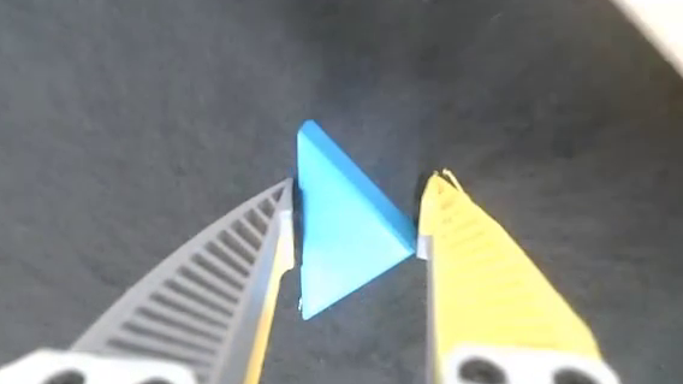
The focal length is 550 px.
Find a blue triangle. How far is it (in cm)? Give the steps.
Pixel: (358, 236)
Edges: (304, 220), (407, 217)
Size in pixels = √((407 − 304)² + (220 − 217)²) = 103 px
Physical size ≈ 3.0 cm
Distance = focal length × physical size ÷ size in pixels = 550 × 3.0 ÷ 103 = 16.0 cm
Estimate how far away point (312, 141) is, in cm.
15.1
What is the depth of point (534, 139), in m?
0.151
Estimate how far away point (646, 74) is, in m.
0.142
